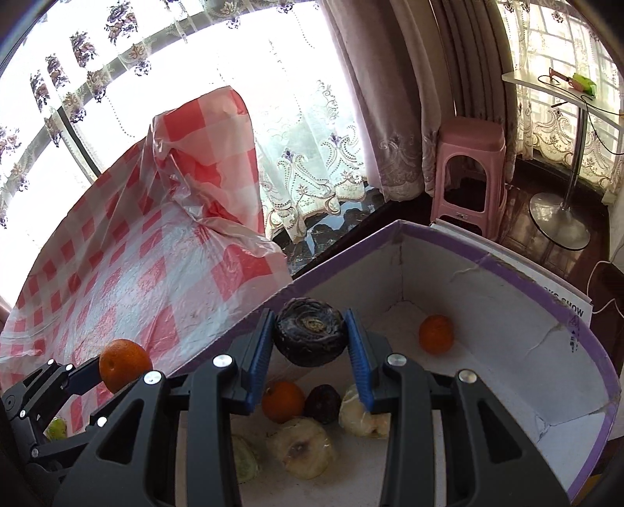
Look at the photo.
range to the surface at (176, 110) (mm): 253
the surface at (300, 445) depth (from camera) (mm): 159
closer one (the surface at (379, 328), the surface at (272, 228)): surface at (379, 328)
the surface at (131, 371) distance from viewpoint (mm): 103
the surface at (323, 378) depth from viewpoint (mm): 226
the surface at (504, 283) camera depth (mm): 126
